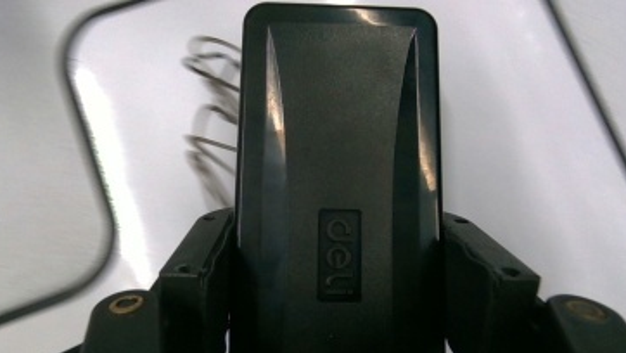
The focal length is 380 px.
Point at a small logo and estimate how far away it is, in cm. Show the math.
Pixel: (339, 222)
Opposite edges: (339, 210), (339, 300)
Span in pixels = 300 − 210 = 90 px
Actual span ≈ 1.8 cm
Depth = focal length × actual span / span in pixels = 380 × 1.8 / 90 = 7.6 cm
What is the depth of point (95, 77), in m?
0.119
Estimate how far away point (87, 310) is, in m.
0.110
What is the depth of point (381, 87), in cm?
8.0
